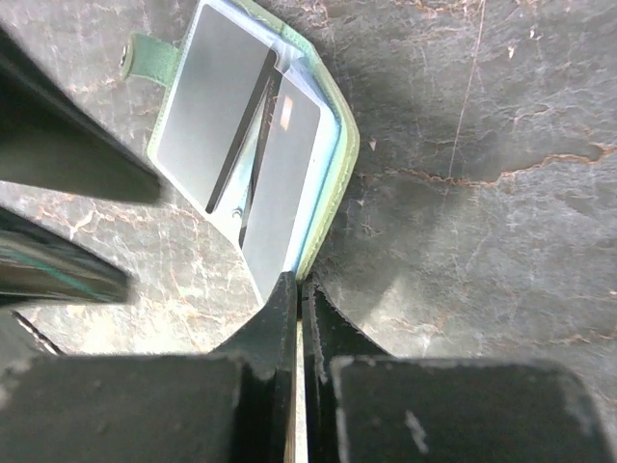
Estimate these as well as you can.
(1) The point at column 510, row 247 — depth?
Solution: Around 0.146 meters.
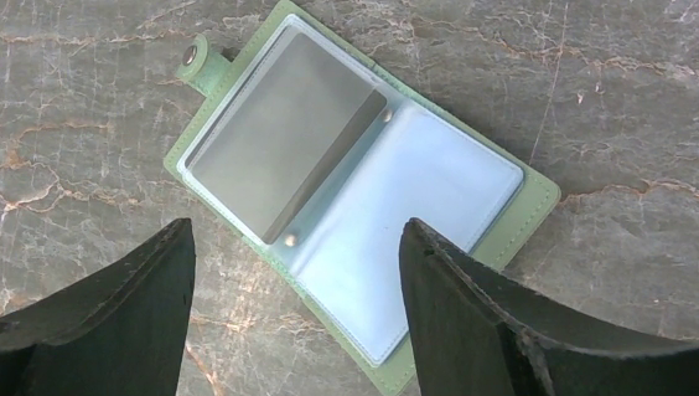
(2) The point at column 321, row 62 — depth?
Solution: Around 0.240 meters.
